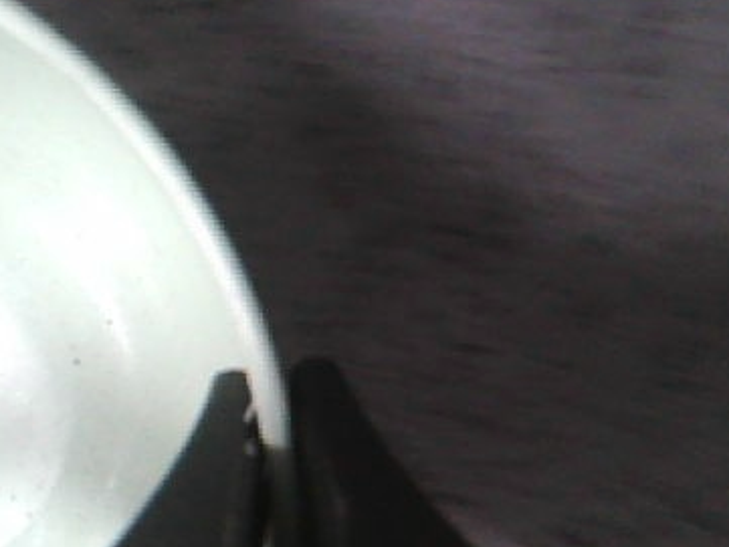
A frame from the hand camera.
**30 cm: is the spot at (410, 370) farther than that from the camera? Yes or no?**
No

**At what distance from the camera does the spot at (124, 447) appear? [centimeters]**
I'd say 14.6 cm.

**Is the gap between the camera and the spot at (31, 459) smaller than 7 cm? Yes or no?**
No

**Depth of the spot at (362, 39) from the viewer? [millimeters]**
Depth: 178 mm.

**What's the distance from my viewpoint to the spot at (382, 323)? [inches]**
Its depth is about 7.2 in.

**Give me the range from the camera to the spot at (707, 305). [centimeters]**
The spot at (707, 305) sits about 18.1 cm away.

